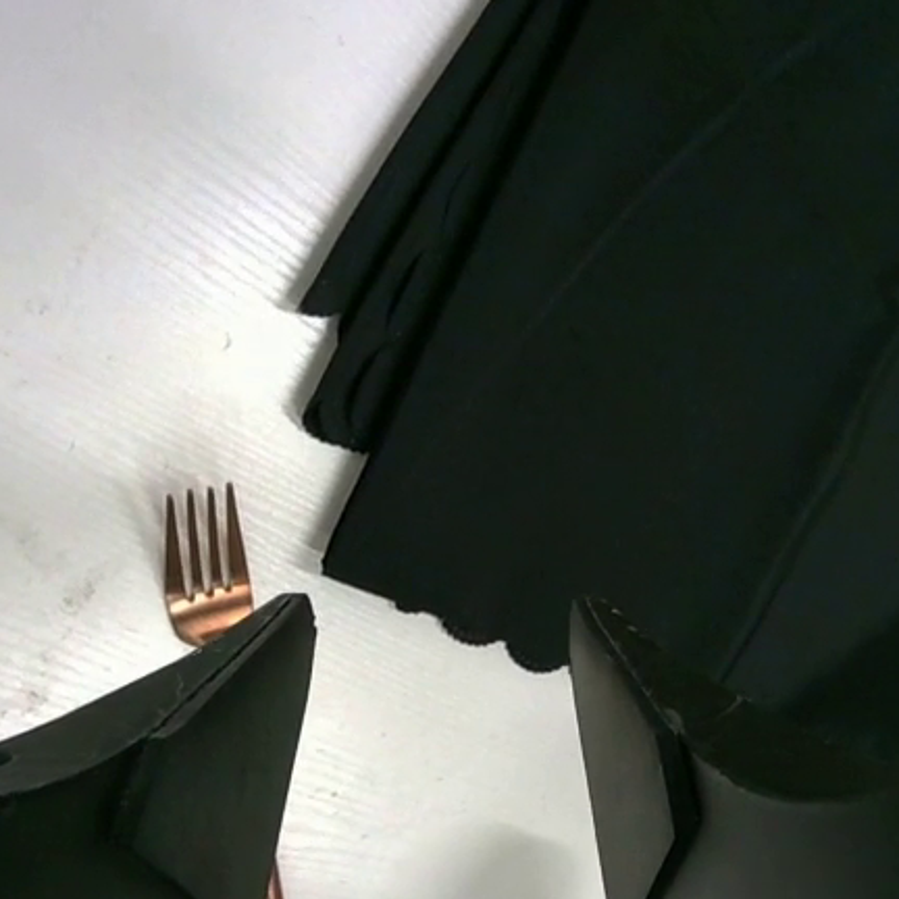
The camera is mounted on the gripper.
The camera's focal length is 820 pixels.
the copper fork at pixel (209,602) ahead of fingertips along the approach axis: 6.1cm
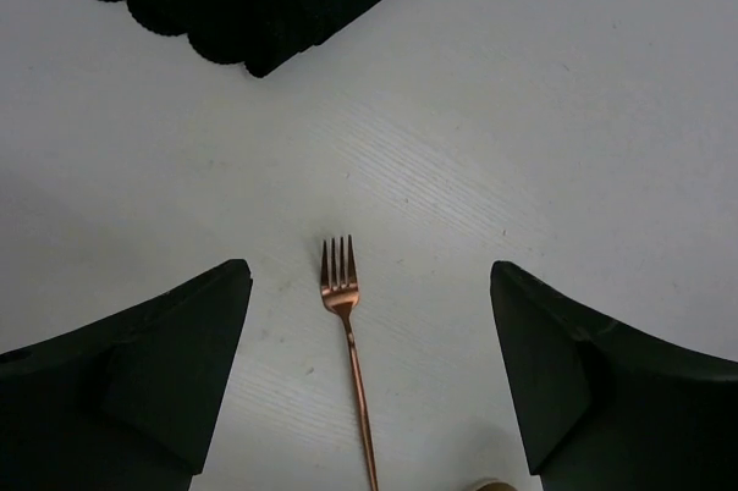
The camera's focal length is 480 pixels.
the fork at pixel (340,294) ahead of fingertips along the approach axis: 8.2cm
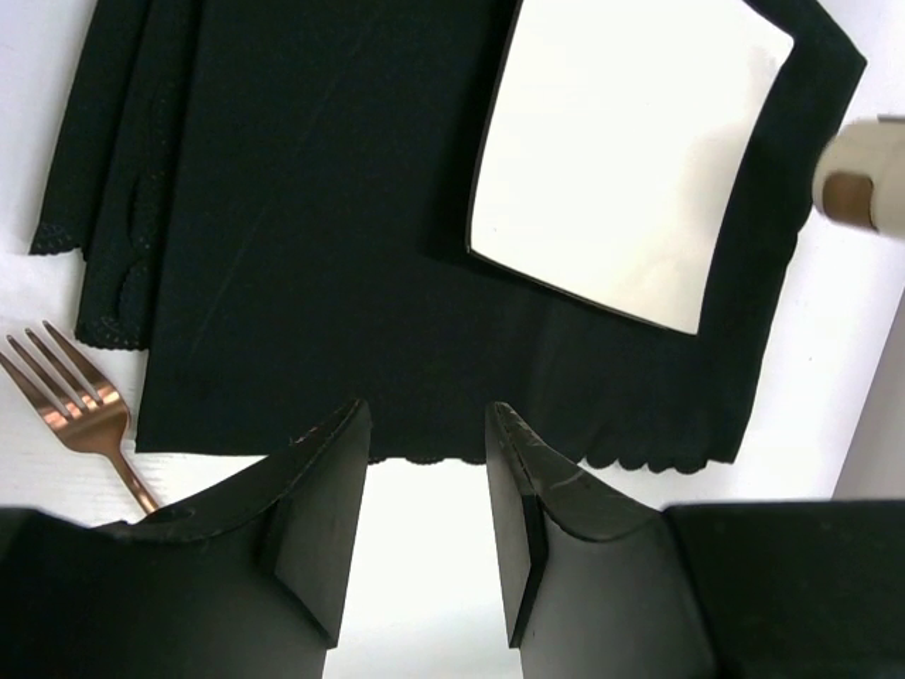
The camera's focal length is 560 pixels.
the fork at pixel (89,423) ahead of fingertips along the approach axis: 3.4cm
